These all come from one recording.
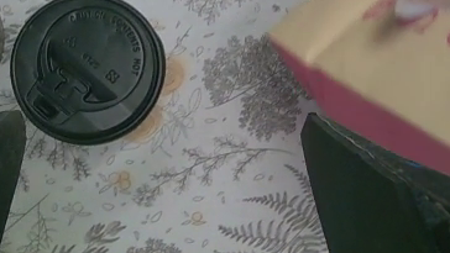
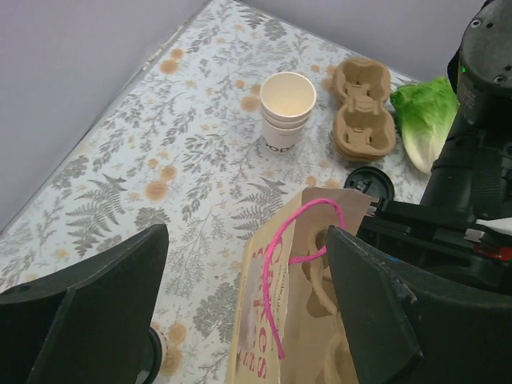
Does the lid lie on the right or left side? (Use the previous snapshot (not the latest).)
Left

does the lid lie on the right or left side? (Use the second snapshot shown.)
Right

